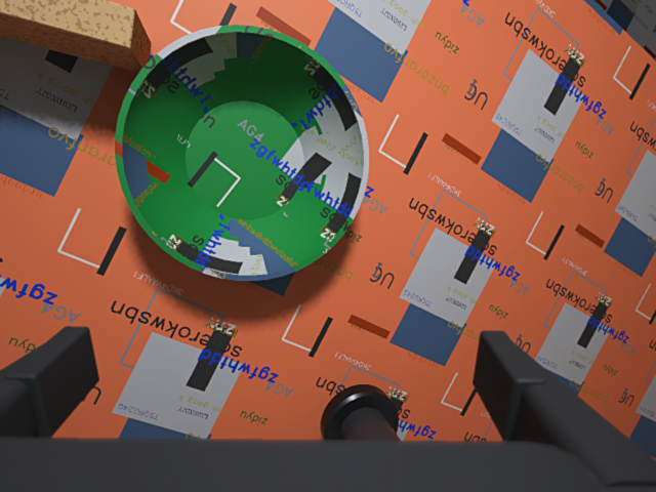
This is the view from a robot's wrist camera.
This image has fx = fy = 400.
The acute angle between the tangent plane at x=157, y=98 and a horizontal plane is 56 degrees.
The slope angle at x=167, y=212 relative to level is 54 degrees.
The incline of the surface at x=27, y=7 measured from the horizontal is 0 degrees.
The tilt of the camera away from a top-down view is 19 degrees.
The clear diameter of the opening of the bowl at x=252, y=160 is 19 centimeters.
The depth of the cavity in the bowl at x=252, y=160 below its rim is 6 centimeters.
